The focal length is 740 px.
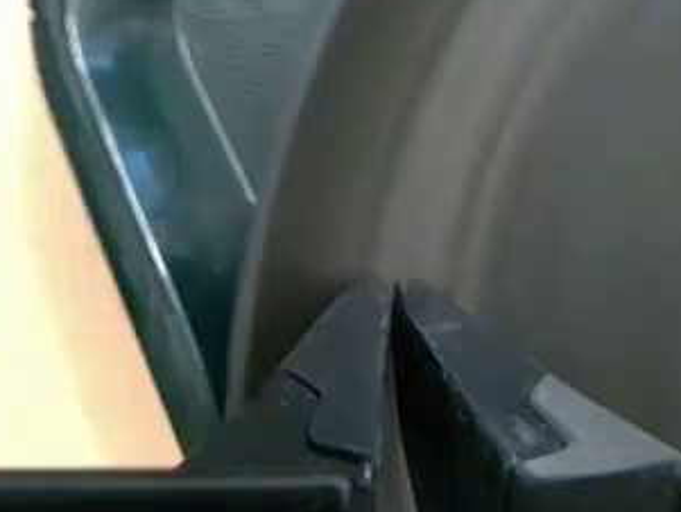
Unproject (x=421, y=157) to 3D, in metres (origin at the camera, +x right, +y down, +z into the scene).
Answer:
(0.014, -0.017, 0.125)

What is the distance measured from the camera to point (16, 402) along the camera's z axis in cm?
16.5

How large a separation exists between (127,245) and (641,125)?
0.09 metres

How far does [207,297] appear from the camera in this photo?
133 mm

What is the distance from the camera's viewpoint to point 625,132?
119 millimetres

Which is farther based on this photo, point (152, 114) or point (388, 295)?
point (152, 114)

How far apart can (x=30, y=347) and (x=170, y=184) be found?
0.06m

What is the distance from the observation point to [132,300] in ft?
0.44

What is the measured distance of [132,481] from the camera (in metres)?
0.04

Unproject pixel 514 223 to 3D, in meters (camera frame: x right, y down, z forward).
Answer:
(0.029, -0.006, 0.124)

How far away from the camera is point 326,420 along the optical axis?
0.221 feet

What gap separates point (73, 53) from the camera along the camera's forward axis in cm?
13.8

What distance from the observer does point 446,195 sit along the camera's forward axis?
0.413 feet

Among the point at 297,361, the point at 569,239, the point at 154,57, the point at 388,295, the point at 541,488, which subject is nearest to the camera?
the point at 541,488

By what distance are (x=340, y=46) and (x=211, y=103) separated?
0.117 ft

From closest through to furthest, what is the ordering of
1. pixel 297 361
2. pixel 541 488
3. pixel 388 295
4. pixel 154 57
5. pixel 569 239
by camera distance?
pixel 541 488 < pixel 297 361 < pixel 388 295 < pixel 569 239 < pixel 154 57

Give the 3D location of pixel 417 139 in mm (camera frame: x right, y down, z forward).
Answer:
(13, -20, 125)

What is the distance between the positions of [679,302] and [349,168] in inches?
2.24

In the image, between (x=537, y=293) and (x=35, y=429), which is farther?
(x=35, y=429)

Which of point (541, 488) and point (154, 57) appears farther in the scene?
point (154, 57)

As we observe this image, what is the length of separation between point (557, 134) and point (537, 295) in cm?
2.7

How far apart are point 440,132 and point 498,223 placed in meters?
0.02

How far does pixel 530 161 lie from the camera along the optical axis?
123 millimetres
